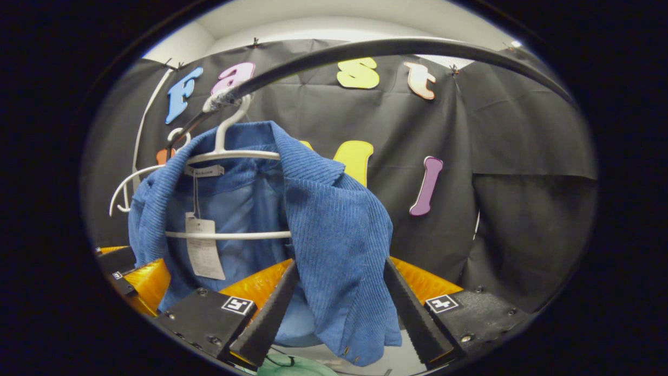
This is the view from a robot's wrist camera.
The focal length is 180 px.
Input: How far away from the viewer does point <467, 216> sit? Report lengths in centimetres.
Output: ~71.0 cm
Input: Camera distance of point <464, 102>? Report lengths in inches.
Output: ~26.8 in
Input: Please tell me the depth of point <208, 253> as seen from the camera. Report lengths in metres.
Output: ~0.145 m
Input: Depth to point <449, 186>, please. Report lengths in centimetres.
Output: ~69.9 cm
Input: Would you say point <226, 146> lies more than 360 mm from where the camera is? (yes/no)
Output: no
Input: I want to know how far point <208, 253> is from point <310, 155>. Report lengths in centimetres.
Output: ~16.7 cm
